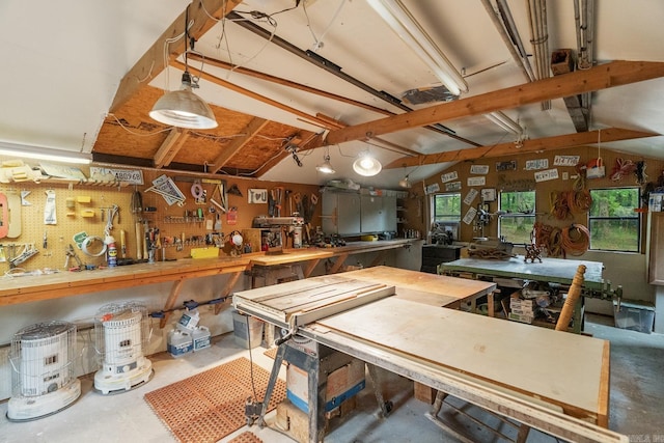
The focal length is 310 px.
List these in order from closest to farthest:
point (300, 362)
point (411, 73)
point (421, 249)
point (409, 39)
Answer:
point (409, 39) → point (300, 362) → point (411, 73) → point (421, 249)

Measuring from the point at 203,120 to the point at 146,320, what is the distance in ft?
8.56

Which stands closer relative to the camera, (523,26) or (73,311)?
(523,26)

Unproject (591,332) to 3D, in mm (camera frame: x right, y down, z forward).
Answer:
(3503, 1496, 4152)

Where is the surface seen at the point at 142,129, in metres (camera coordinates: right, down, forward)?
(-1.91, -0.93, 3.11)

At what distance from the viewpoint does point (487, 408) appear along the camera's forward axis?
3.42ft

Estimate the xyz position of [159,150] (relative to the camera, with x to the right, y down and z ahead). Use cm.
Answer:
(-193, -79, 345)

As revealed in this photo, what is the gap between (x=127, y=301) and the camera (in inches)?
132

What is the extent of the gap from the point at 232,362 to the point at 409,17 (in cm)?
348

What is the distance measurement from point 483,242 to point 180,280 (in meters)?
5.02

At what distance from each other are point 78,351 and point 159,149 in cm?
220

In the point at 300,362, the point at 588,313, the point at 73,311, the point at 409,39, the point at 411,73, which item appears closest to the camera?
the point at 409,39

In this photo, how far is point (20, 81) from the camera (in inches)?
85.0

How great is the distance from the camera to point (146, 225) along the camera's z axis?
3.44 meters

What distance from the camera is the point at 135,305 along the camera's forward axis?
328 centimetres

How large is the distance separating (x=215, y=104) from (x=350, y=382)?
2688mm

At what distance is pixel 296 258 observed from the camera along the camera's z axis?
12.9 feet

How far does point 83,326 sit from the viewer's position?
10.1 feet

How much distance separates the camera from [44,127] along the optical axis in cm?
259

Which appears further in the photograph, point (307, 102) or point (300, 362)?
point (307, 102)

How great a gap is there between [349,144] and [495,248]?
2771mm

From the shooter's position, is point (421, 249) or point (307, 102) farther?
point (421, 249)

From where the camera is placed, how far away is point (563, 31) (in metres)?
1.93
